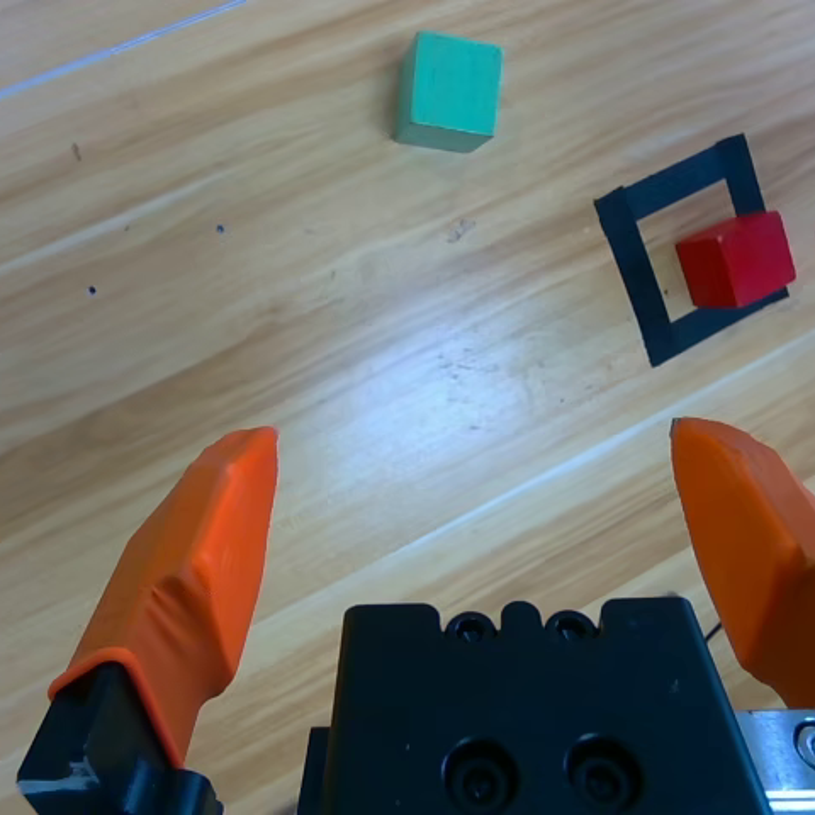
is the green cube at pixel x=452, y=94 over 3 cm wide
(Y/N)
Answer: Y
From where this photo was taken, how far away is the green cube at pixel x=452, y=94?
Answer: roughly 30 cm
Please tell me the depth of the tape square at pixel x=632, y=255 as seen from the camera.
Answer: roughly 38 cm
What's the distance from my viewpoint to the red cube at pixel x=734, y=258?
Answer: roughly 35 cm
